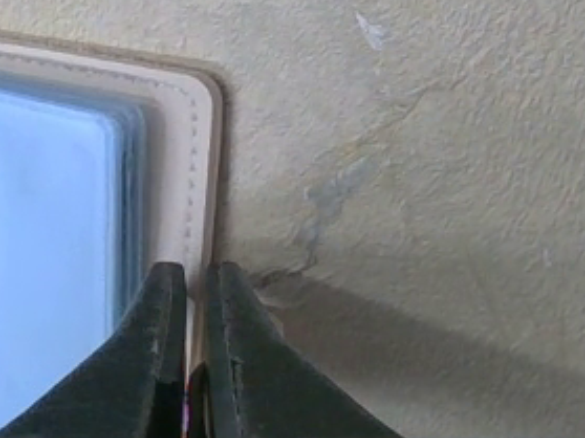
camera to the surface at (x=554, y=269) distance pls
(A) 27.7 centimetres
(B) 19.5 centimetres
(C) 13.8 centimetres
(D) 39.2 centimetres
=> C
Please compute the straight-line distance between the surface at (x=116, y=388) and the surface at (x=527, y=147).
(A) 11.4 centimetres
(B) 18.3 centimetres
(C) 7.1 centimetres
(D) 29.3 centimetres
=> C
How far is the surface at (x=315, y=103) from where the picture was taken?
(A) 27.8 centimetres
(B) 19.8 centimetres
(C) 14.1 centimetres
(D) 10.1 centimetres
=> C
